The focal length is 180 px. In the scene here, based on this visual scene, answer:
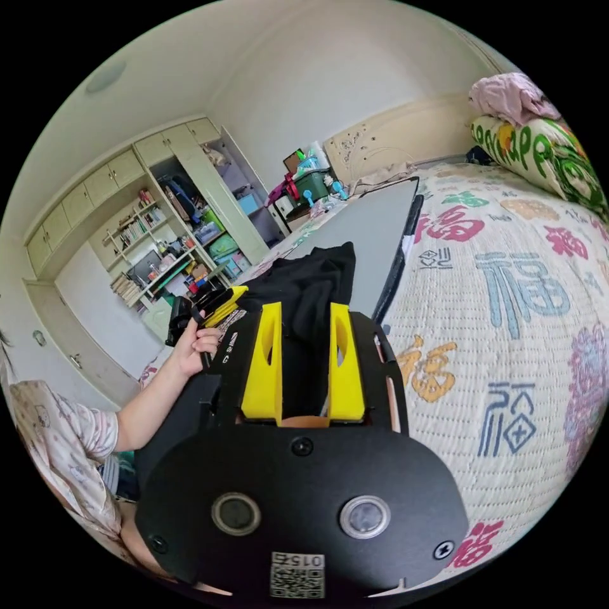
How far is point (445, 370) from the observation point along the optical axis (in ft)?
0.589

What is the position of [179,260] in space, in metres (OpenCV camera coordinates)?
(-2.092, -0.825, 2.479)

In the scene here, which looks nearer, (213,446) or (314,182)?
(213,446)

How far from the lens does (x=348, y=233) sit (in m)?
0.698

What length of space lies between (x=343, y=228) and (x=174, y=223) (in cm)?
335.3

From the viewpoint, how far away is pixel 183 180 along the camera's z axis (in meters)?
2.295

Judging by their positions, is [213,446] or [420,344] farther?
[420,344]

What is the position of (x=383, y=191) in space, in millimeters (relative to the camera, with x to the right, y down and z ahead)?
(603, -914, 1127)

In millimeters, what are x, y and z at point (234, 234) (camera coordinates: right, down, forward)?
(-1318, -1409, 3016)

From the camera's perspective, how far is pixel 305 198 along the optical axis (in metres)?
2.277

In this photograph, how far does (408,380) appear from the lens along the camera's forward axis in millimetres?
200

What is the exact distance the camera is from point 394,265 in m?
0.371

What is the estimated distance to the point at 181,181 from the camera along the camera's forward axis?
227.4 cm

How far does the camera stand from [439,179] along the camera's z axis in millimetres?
774

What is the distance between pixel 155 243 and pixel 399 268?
395.8 centimetres

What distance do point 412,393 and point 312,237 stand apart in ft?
3.101

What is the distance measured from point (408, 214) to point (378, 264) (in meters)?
0.353

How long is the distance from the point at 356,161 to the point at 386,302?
2439 mm

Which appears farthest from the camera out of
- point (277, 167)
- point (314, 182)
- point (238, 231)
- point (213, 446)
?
point (238, 231)

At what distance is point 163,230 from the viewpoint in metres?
2.667

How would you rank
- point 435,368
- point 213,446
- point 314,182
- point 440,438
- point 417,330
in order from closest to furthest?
point 213,446 → point 440,438 → point 435,368 → point 417,330 → point 314,182

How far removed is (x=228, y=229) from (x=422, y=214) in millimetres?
3223

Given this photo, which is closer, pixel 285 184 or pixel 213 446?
pixel 213 446
